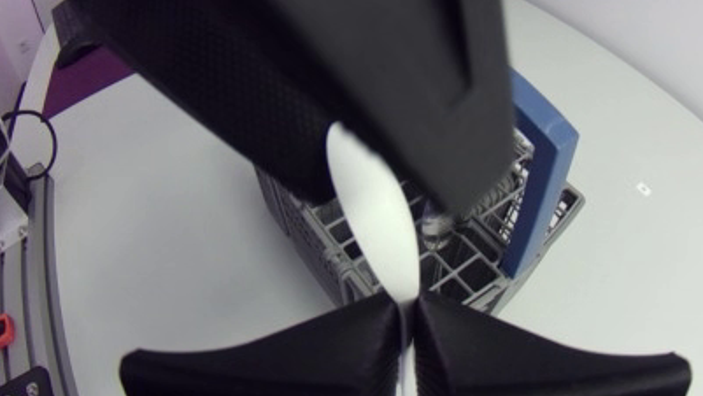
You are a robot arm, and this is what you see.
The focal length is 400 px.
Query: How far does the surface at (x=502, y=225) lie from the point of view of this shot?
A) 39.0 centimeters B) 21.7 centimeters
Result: B
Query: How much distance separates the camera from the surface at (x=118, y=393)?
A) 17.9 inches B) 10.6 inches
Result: B
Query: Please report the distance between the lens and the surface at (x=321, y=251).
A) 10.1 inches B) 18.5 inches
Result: A
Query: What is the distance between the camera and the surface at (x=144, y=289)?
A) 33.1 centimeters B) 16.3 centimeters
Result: A
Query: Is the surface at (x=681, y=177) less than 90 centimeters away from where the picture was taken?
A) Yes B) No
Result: A
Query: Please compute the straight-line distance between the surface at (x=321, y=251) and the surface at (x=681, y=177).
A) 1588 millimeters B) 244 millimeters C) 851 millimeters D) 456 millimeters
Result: D
